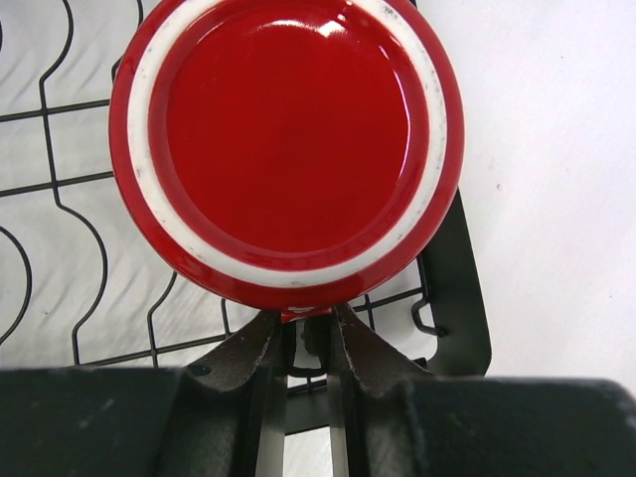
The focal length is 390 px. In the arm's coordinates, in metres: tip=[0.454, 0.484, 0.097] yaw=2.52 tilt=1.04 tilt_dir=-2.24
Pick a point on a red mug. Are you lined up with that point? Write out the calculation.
Red mug: pixel (285, 133)
Where the gripper would land if it went straight down: (308, 294)
Offset right in the image ≈ -0.010 m
Offset up in the image ≈ 0.035 m
Image right, in the arm's axes = (cos(yaw), sin(yaw)) = (cos(2.52), sin(2.52)) = (-0.813, 0.582)
Image up, in the arm's axes = (-sin(yaw), cos(yaw)) = (-0.582, -0.813)
Move = offset right · image right + offset up · image up = -0.010 · (-0.813, 0.582) + 0.035 · (-0.582, -0.813) = (-0.012, -0.034) m
New position = tip + move = (0.454, 0.484) + (-0.012, -0.034) = (0.442, 0.450) m
Distance to move = √((-0.012)² + (-0.034)²) = 0.036 m
Lined up (within 0.02 m)? 0.036 ≥ 0.02, so no
